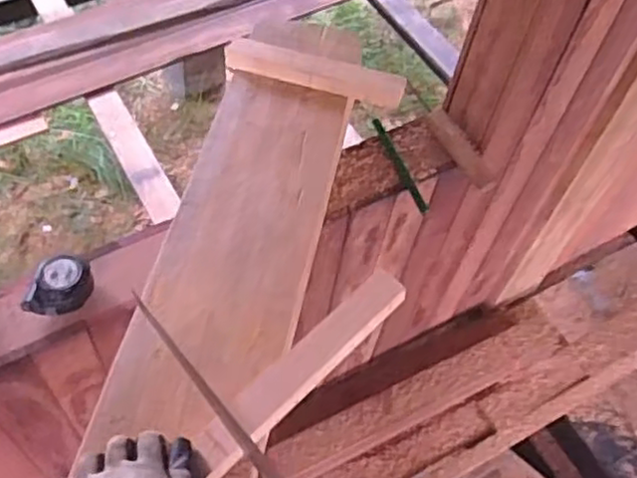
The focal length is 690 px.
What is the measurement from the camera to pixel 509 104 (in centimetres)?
82.6

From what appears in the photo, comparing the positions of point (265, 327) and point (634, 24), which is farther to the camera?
point (634, 24)

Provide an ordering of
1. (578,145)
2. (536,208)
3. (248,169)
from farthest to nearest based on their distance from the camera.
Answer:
(536,208) > (578,145) > (248,169)

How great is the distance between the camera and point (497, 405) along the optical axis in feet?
4.364

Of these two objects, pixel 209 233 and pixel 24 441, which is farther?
pixel 24 441

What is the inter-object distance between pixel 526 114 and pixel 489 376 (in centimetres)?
62.5

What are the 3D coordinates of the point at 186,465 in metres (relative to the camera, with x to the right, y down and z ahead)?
(-0.101, 0.172, 0.530)

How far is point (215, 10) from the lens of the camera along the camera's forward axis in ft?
6.509

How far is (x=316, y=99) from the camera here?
81.6 centimetres

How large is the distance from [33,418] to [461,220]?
62.9 centimetres

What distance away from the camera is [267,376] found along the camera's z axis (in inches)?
23.52

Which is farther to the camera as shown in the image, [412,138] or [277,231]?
[412,138]

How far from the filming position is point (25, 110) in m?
1.869

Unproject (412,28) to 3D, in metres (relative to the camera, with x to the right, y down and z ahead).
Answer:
(0.292, -0.656, 2.146)

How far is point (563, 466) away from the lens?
4.681 feet

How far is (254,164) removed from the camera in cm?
76.0

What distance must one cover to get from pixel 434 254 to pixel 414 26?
129.2 cm

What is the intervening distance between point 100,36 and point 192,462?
1.698 meters

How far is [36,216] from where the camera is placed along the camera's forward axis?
240.4 cm

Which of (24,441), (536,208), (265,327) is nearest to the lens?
(265,327)

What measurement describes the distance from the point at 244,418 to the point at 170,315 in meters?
0.139

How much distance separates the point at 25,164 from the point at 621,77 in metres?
2.192

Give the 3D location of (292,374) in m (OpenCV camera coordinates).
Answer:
(-0.023, 0.117, 0.599)
